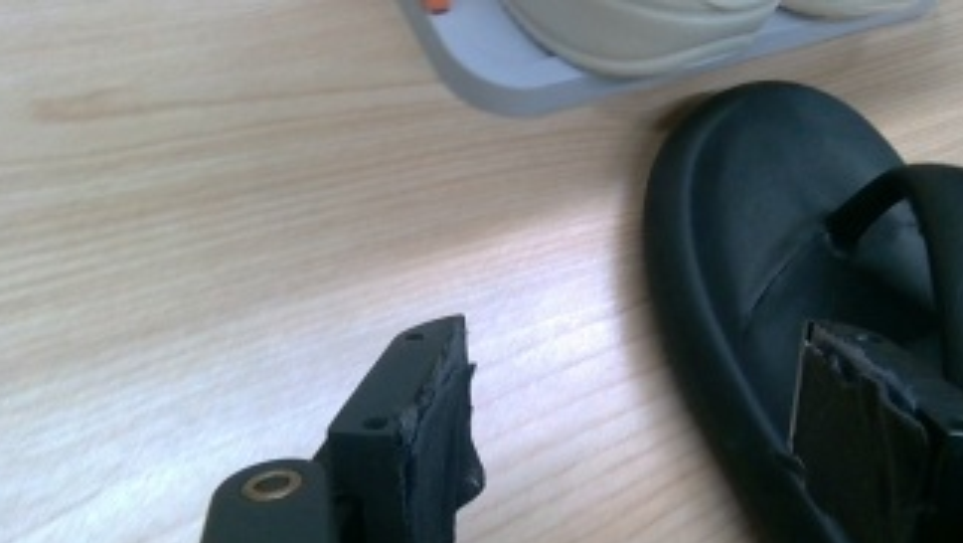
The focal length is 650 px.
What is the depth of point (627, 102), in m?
0.21
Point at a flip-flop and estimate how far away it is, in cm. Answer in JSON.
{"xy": [803, 231], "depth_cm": 19.4}
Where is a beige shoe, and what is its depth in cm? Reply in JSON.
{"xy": [627, 37], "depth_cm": 17.7}
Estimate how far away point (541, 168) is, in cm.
19.1
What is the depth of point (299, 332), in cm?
15.3
